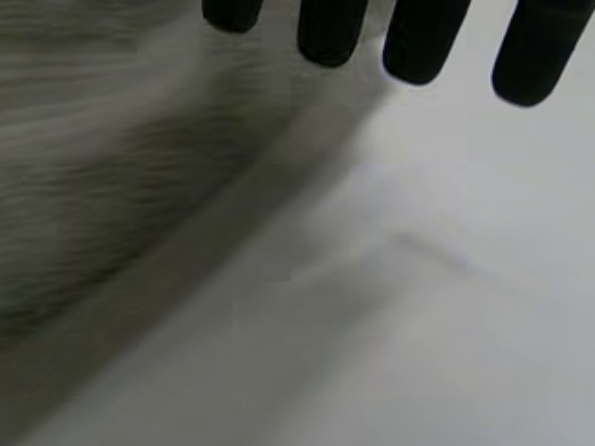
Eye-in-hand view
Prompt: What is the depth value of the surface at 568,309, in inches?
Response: Looks like 11.0 inches.

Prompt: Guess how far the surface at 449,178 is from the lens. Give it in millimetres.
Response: 295 millimetres, roughly.

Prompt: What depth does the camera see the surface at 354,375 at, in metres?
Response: 0.213 metres or so.

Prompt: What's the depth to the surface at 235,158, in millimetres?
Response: It's roughly 238 millimetres from the lens.

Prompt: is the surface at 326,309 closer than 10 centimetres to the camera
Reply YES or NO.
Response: NO.

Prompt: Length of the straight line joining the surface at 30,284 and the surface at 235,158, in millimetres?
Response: I get 85 millimetres.

